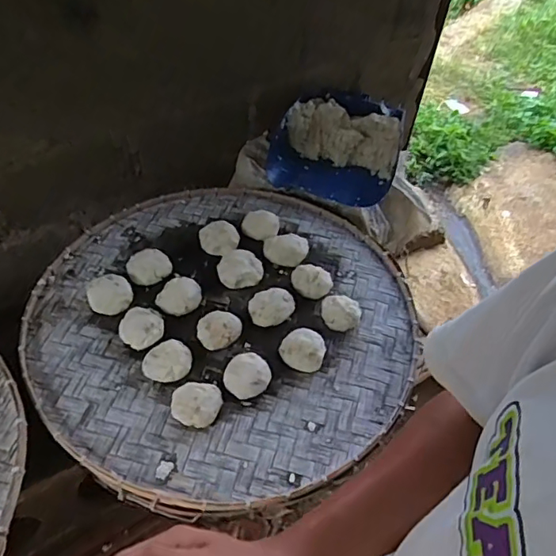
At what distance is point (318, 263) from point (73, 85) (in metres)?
0.598

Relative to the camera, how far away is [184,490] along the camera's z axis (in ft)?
2.513

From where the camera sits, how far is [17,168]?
1055mm

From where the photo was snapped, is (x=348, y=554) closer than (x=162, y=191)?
Yes

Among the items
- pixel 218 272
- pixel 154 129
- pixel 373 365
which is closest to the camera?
pixel 373 365

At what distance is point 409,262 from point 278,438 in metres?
1.285

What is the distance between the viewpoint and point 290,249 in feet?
3.539

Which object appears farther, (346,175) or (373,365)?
(346,175)

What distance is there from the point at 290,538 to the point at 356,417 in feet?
1.637

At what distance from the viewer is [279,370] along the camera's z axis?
0.906m

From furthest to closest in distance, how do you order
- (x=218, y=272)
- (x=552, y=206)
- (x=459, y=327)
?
(x=552, y=206), (x=218, y=272), (x=459, y=327)

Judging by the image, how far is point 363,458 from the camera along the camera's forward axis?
81.7cm

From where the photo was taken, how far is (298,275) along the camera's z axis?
39.08 inches

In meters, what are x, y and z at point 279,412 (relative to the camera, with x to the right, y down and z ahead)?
(0.002, 0.224, 0.864)

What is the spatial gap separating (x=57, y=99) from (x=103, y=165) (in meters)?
0.187

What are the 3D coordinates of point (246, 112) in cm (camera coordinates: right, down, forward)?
(-7.7, -40.7, 127.7)

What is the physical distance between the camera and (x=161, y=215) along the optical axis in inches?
46.47

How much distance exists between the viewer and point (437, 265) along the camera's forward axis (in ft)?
6.603

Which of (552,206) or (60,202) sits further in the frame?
(552,206)

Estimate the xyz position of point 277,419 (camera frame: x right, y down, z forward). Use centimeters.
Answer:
(-0.1, 23.4, 85.6)

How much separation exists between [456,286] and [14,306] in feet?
4.947

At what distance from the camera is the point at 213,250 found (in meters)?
1.080

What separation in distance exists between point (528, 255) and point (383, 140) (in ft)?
3.847
